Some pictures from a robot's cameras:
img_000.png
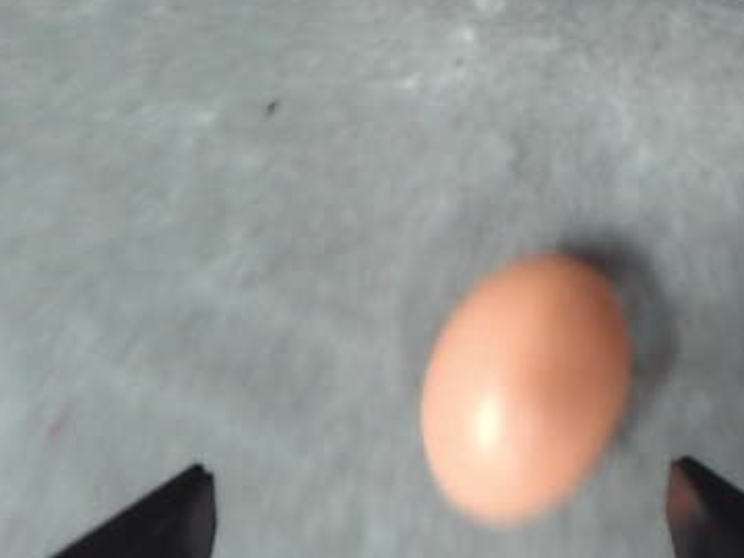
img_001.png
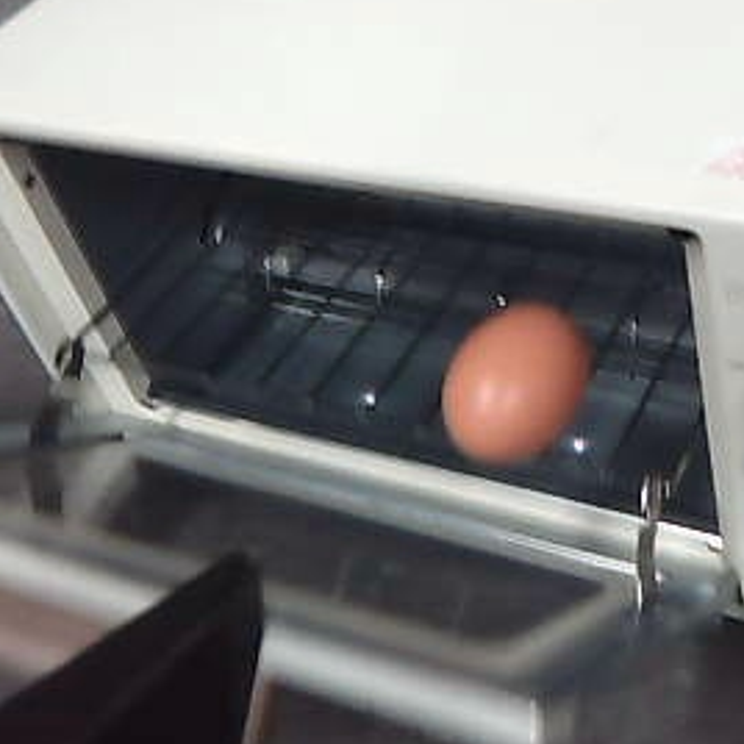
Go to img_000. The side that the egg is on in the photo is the right.
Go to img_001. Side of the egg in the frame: right.
